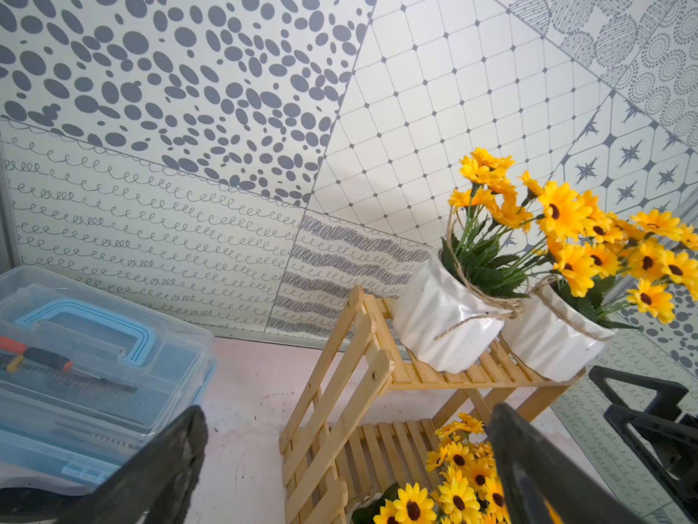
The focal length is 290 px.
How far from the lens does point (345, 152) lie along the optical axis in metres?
0.442

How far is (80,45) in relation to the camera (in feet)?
1.048

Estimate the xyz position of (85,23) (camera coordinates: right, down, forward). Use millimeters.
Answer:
(-286, -242, 311)

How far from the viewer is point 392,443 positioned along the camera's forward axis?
1.622 feet

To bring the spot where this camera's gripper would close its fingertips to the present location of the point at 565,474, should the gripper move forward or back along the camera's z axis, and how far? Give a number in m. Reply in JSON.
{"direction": "back", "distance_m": 0.029}

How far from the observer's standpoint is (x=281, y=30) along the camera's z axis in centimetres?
34.8

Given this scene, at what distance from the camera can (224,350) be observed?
522 millimetres

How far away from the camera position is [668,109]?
20.10 inches

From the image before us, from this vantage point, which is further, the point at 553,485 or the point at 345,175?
the point at 345,175

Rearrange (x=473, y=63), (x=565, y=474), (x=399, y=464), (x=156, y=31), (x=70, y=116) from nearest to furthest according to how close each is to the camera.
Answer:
(x=565, y=474)
(x=156, y=31)
(x=70, y=116)
(x=473, y=63)
(x=399, y=464)

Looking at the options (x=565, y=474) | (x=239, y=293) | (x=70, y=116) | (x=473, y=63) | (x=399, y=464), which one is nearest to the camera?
(x=565, y=474)

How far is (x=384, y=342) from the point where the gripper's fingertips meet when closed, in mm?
177

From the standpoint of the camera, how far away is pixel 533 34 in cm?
40.5

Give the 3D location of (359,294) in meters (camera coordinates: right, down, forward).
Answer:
(0.011, 0.030, 0.291)

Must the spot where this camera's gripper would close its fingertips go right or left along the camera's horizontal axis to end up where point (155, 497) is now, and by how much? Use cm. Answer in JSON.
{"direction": "left", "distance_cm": 4.7}

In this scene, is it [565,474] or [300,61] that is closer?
[565,474]

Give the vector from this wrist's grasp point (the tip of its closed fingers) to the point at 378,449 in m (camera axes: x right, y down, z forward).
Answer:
(0.047, 0.231, 0.378)

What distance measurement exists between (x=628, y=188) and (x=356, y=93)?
1.960 feet

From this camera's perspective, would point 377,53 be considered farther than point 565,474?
Yes

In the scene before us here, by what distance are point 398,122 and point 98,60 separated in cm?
37.5

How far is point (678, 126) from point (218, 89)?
789 mm

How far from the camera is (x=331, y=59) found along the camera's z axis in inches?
14.74

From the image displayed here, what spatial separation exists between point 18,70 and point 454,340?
53.1 centimetres

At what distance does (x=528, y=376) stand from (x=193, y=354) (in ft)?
1.310

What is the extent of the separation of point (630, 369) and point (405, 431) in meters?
0.599

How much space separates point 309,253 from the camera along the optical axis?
1.726 feet

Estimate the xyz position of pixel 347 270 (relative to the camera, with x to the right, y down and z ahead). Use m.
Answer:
(-0.004, 0.014, 0.562)
